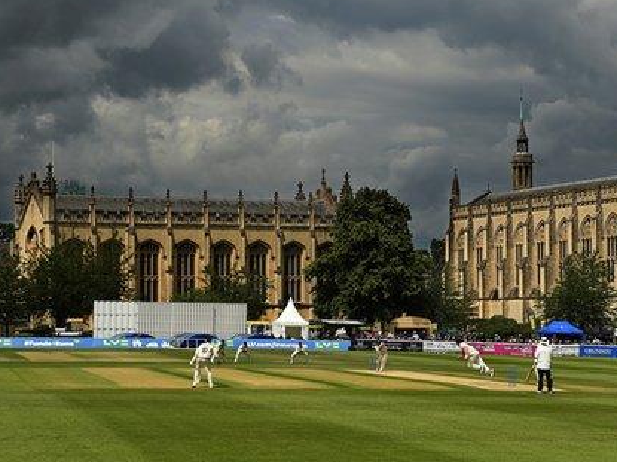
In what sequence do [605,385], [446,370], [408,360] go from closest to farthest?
1. [605,385]
2. [446,370]
3. [408,360]

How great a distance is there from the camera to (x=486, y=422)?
102 feet

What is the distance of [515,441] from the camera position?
88.4 ft

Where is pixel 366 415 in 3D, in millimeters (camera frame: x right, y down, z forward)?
(1373, 4366, 32901)

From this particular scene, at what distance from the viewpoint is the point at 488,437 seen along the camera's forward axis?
27635mm

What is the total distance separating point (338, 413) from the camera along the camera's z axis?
33.3 metres

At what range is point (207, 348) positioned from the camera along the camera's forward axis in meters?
44.8

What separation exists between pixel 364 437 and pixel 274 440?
1.97m

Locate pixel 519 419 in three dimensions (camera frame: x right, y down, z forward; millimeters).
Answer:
(4911, 4395, 32197)

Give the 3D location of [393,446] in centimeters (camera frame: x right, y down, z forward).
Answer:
(157, 401, 2581)

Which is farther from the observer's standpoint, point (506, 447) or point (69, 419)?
point (69, 419)

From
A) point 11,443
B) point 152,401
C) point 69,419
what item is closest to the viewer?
point 11,443

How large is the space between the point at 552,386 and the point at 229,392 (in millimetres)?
10835

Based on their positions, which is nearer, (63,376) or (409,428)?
(409,428)

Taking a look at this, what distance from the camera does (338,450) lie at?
24989mm

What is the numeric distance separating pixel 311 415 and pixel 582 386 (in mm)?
17737

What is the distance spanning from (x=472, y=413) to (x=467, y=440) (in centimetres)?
669

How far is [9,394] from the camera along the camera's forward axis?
39.8m

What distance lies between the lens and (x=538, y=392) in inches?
1691

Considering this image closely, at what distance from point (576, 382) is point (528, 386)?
4947 millimetres

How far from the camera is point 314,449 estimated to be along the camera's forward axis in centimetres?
2515

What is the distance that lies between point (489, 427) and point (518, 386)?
1723 cm

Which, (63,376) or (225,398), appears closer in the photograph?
(225,398)
